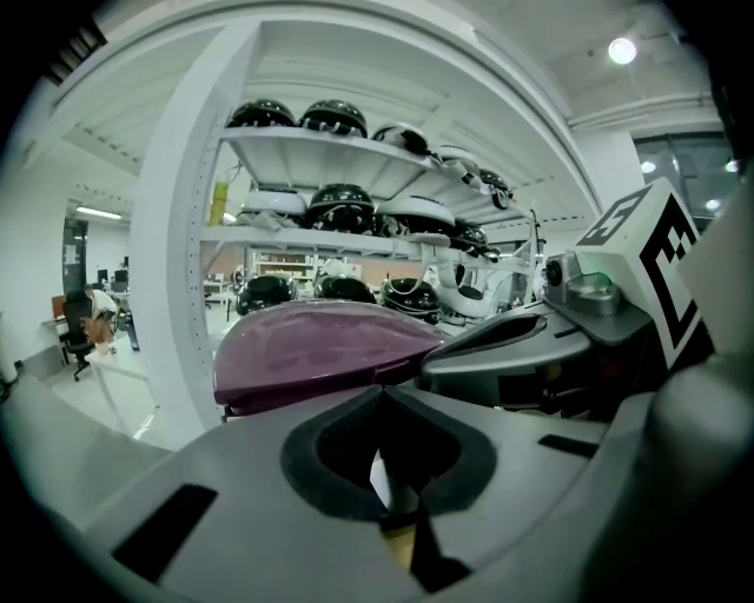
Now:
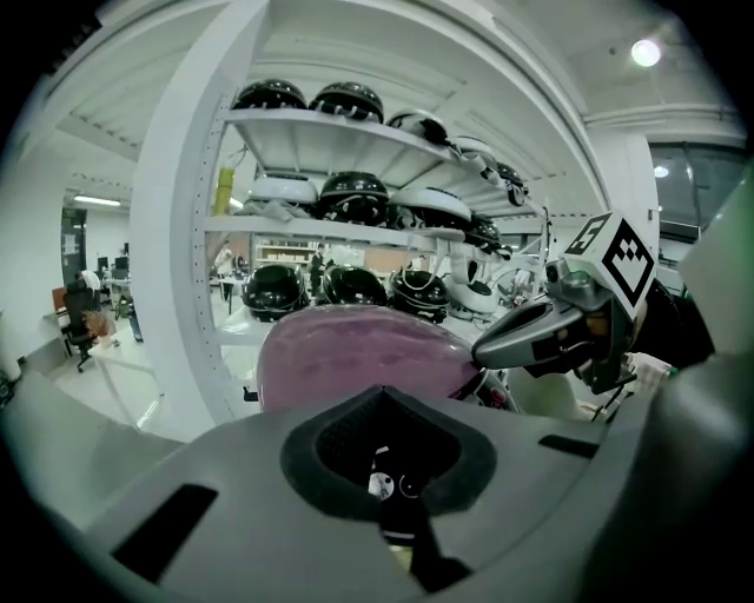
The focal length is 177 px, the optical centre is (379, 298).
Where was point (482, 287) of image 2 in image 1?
[473, 292]
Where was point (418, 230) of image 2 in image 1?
[404, 236]
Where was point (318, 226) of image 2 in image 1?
[306, 235]
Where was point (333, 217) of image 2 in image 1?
[320, 226]
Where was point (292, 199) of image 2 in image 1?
[282, 210]
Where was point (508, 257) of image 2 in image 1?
[496, 260]
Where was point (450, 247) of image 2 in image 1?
[435, 252]
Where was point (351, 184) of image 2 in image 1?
[337, 195]
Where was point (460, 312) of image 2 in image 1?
[452, 318]
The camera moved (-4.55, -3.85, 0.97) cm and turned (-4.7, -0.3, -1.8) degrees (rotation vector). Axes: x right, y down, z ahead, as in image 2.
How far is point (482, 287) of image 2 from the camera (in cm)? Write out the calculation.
In image 1: (473, 292)
Lens distortion: too large to triangulate
Estimated depth ≈ 103.9 cm
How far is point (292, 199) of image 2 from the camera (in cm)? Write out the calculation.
In image 1: (282, 210)
Lens distortion: too large to triangulate
Estimated depth ≈ 53.4 cm
